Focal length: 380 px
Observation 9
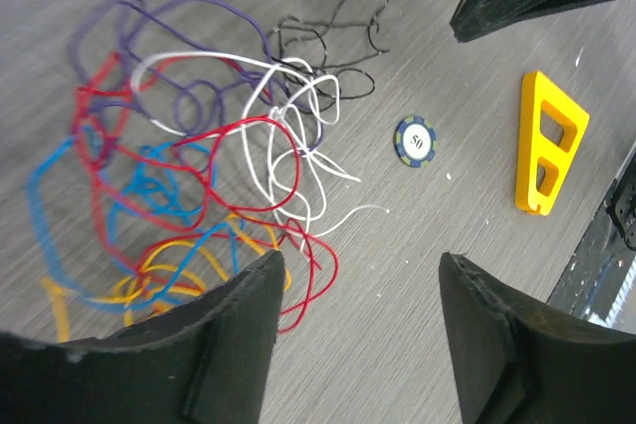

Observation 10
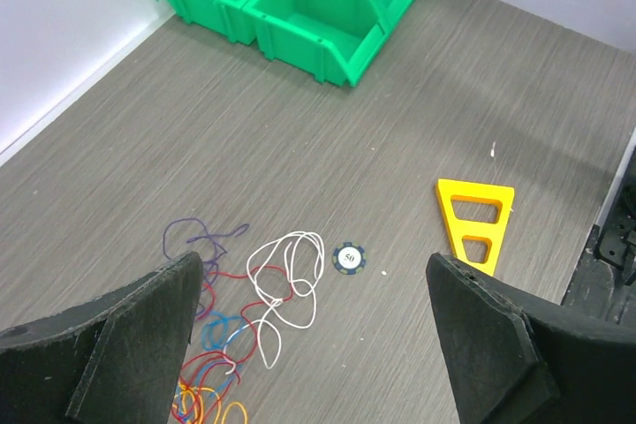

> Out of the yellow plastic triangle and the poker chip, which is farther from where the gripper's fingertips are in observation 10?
the yellow plastic triangle
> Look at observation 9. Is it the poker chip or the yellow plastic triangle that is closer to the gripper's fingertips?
the poker chip
